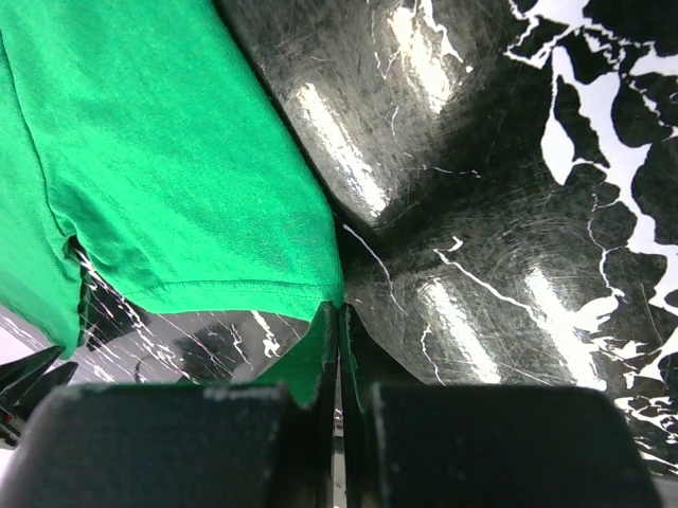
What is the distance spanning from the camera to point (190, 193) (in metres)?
0.161

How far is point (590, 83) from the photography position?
81 millimetres

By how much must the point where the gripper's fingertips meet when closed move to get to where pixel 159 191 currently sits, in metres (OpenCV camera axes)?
(-0.074, -0.047, 0.021)

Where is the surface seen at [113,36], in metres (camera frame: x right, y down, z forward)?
(-0.070, -0.068, 0.126)

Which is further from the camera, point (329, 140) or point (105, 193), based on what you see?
point (105, 193)

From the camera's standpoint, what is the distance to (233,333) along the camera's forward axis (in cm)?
24.7

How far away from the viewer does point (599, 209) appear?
97mm

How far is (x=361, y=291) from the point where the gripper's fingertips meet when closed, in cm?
1.7

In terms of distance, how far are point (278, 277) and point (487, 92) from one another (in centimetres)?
11.0

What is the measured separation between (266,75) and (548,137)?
0.074 metres

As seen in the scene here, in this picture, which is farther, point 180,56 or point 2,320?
point 2,320

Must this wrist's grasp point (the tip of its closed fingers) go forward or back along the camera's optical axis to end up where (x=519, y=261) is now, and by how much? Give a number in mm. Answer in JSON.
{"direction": "back", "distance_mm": 31}

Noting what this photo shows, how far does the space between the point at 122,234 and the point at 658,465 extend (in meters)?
0.250

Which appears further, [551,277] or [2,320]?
[2,320]

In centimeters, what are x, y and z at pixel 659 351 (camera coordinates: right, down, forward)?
(9.0, 2.7, 11.7)

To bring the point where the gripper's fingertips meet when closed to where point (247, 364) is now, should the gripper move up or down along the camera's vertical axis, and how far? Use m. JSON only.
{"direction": "down", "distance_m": 0.050}

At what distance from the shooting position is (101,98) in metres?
0.147

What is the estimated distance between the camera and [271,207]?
0.146 m

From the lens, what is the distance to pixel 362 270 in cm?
15.2

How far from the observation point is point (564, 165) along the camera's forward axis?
0.094m

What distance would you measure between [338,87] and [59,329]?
473 millimetres

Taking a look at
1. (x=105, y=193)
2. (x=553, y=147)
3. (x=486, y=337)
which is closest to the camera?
(x=553, y=147)

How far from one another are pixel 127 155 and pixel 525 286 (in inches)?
6.03

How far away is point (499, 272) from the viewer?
124 mm

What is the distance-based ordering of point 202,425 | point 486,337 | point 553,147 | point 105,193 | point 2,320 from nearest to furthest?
point 202,425 → point 553,147 → point 486,337 → point 105,193 → point 2,320

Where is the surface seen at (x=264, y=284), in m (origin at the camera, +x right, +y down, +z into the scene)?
(-0.034, 0.011, 0.181)

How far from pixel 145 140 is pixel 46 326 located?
431 mm
